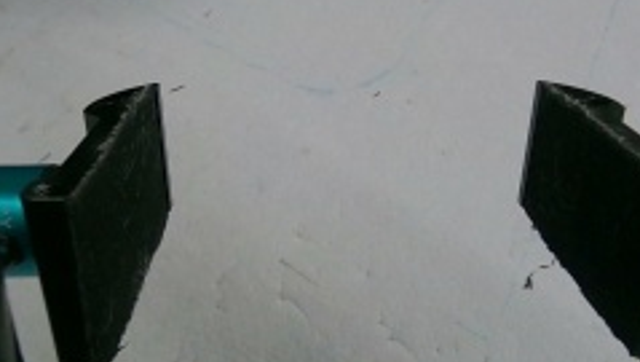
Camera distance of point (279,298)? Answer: 17.0 cm.
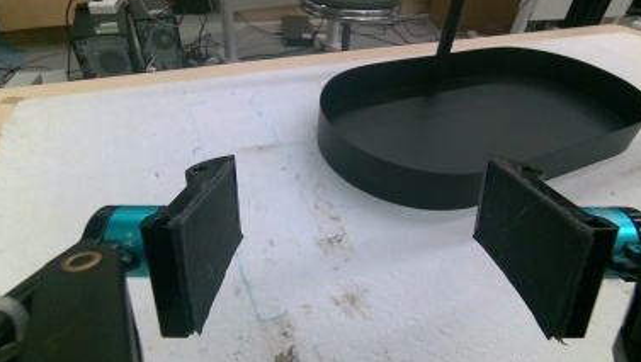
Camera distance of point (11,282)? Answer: 18.1 cm.
